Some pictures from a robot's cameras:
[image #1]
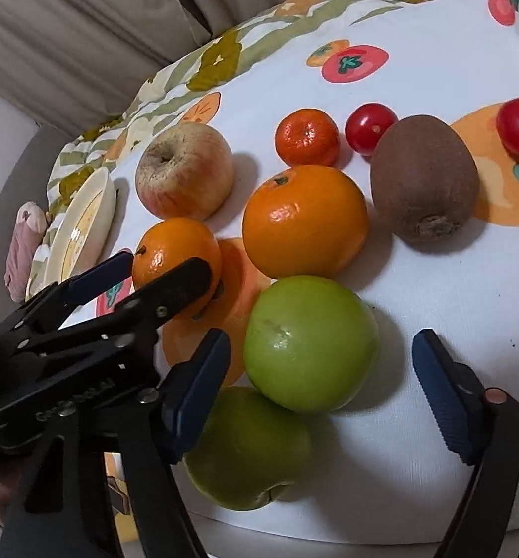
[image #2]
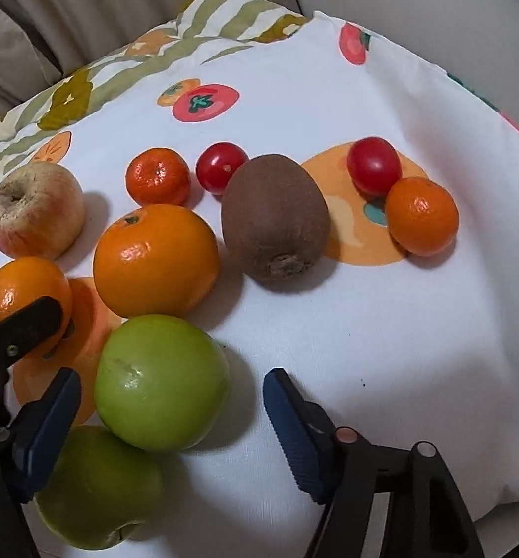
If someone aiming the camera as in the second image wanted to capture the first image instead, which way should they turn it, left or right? left
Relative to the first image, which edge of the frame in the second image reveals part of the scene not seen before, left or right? right
